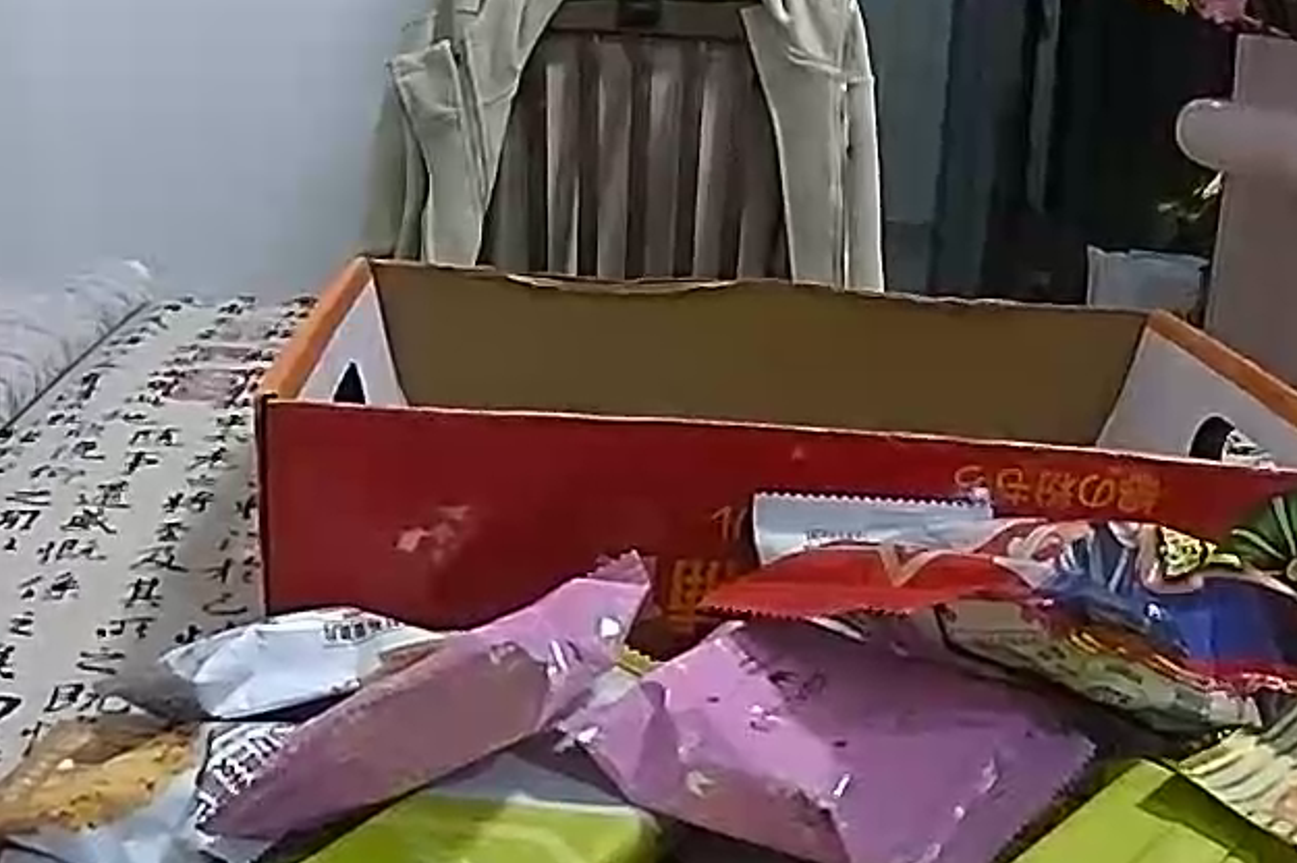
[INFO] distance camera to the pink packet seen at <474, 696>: 287 mm
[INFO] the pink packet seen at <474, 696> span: 100 mm
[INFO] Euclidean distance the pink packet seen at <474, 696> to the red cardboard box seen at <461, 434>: 119 mm
